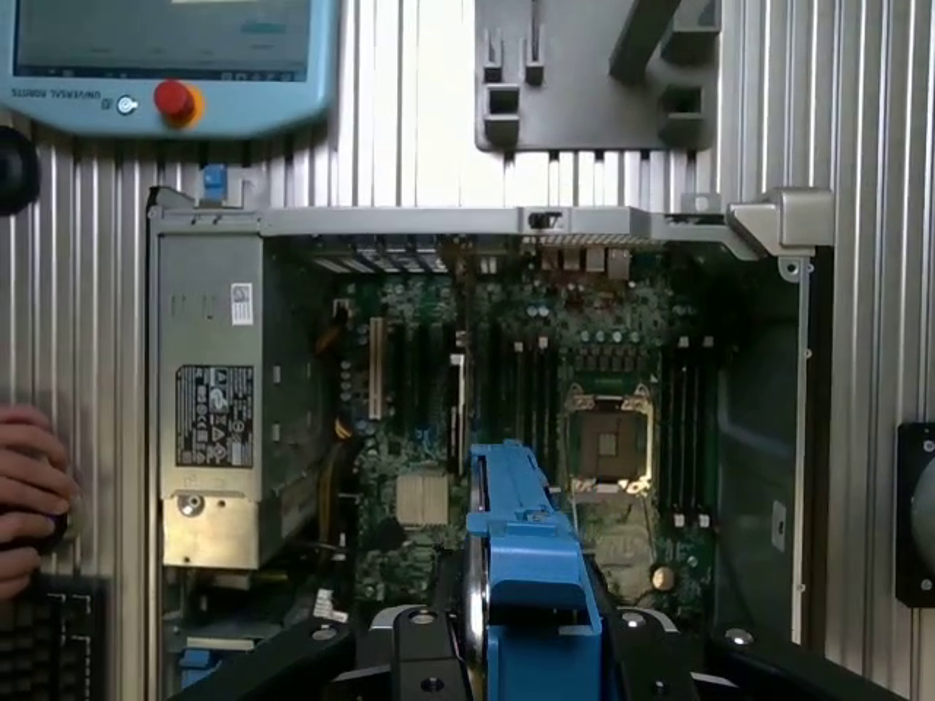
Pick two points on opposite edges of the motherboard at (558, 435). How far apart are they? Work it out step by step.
True span ≈ 31.7 cm
Edges: (337, 433), (715, 437)
Span in the image = √((715 − 337)² + (437 − 433)²) = 378 px
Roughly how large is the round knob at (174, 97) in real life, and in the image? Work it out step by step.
True span ≈ 3.2 cm
Edges: (174, 81), (174, 121)
Span in the image = 121 − 81 = 40 px
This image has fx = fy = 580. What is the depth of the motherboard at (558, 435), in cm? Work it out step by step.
Depth = focal length × true span / span in the image = 580 × 31.7 / 378 = 48.6 cm
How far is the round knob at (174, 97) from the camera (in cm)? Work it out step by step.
Depth = focal length × true span / span in the image = 580 × 3.2 / 40 = 46.4 cm
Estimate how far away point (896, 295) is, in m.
0.494
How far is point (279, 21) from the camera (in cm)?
48.0
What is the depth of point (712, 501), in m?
0.484
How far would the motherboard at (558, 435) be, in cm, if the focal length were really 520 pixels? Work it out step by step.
Depth = focal length × true span / span in the image = 520 × 31.7 / 378 = 43.6 cm
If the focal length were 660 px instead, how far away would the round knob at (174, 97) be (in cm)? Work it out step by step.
Depth = focal length × true span / span in the image = 660 × 3.2 / 40 = 52.8 cm
